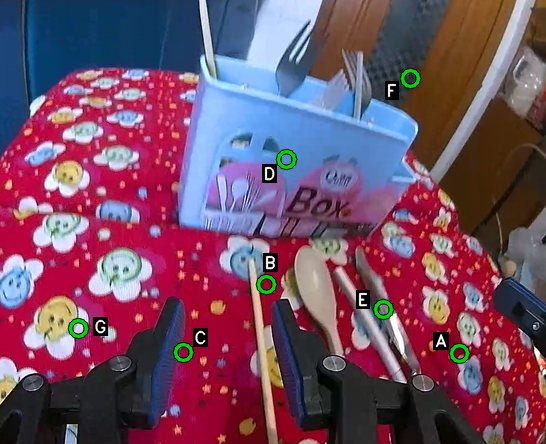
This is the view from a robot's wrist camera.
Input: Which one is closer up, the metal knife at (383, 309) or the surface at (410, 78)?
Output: the metal knife at (383, 309)
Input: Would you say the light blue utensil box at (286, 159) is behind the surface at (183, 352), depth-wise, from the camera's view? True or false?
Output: true
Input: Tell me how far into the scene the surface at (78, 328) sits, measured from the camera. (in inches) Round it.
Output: 5 in
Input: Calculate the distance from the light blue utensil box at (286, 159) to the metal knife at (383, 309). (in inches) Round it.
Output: 5 in
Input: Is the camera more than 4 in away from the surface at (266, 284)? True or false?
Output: true
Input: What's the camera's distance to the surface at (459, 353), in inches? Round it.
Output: 8 in
